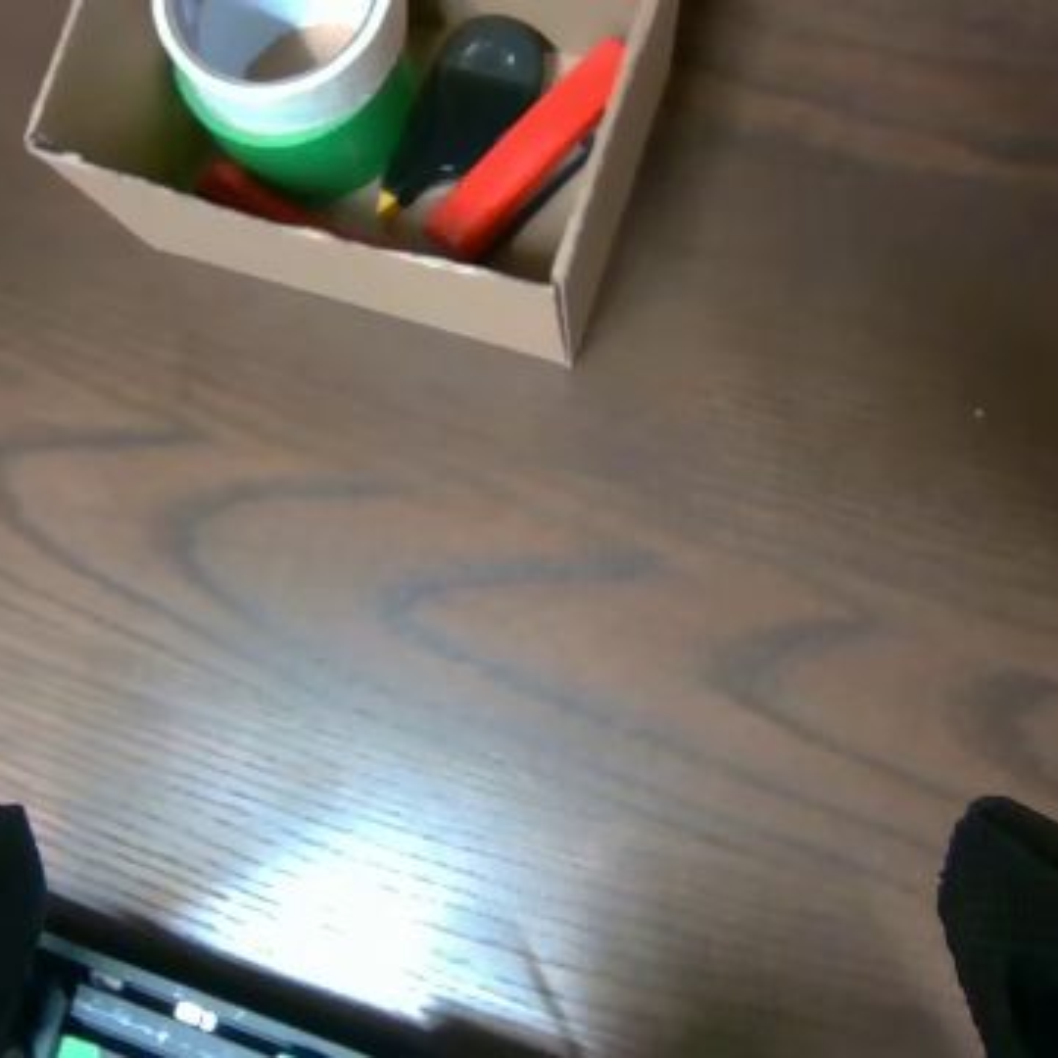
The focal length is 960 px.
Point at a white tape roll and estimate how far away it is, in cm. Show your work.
Pixel: (254, 101)
Edge pixels: (177, 67), (392, 67)
Size in the image = 392 − 177 = 215 px
Physical size ≈ 7.3 cm
Distance = focal length × physical size / size in the image = 960 × 7.3 / 215 = 32.6 cm
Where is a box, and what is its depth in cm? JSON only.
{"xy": [119, 136], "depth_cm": 36.1}
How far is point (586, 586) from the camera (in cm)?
37.7
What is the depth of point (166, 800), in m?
0.389
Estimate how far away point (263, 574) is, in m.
0.395
